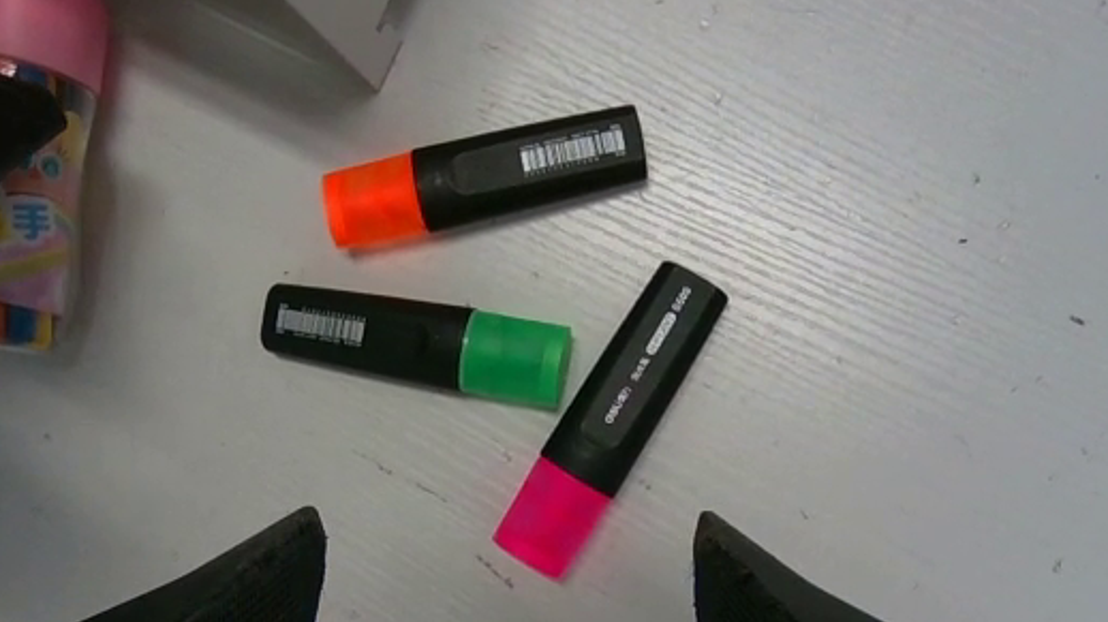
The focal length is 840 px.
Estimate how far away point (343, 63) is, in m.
0.287
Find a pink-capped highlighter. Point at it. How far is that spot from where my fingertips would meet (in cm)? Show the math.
Where the fingertips would meet: at (506, 529), depth ≈ 14.9 cm
Pink-capped highlighter: at (595, 445), depth ≈ 26.0 cm
Ahead = object depth - fingertip depth = 26.0 - 14.9 = 11.1 cm
Right of the fingertips ≈ 2.3 cm
Down from the fingertips ≈ -1.4 cm
Straight-line distance = √(ahead² + right² + down²) = √(11.1² + 2.3² + (-1.4)²) = 11.4 cm
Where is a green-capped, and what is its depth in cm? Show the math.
Location: (514, 360)
Edges: (463, 351), (565, 369)
Apparent size = √((565 - 463)² + (369 - 351)²) = 104 px
Real size ≈ 3.3 cm
Distance from the camera = focal length · real size / apparent size = 840 · 3.3 / 104 = 26.7 cm
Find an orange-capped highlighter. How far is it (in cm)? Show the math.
Location: (428, 189)
Edges: (328, 216), (641, 137)
Apparent size = √((641 - 328)² + (216 - 137)²) = 323 px
Real size ≈ 10.4 cm
Distance from the camera = focal length · real size / apparent size = 840 · 10.4 / 323 = 27.0 cm
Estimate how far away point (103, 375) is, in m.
0.308
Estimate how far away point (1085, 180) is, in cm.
24.6
